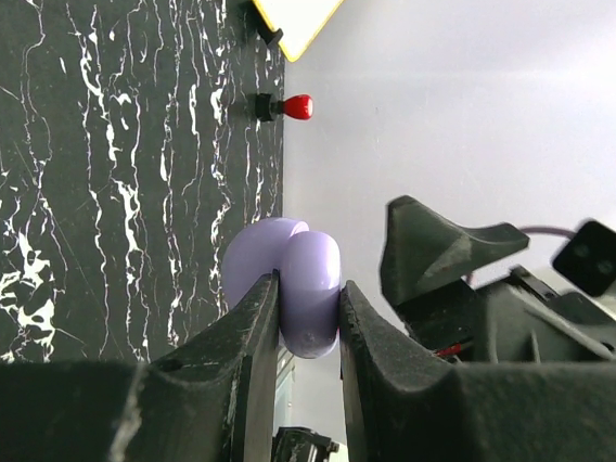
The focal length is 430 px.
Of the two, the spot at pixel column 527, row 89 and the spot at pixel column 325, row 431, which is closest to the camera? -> the spot at pixel column 527, row 89
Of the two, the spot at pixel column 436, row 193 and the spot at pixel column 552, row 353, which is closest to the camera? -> the spot at pixel column 552, row 353
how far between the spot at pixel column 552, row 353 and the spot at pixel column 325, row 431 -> approximately 0.766 m
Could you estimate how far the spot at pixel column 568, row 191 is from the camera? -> approximately 0.655 m
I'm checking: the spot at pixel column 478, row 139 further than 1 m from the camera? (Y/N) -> N
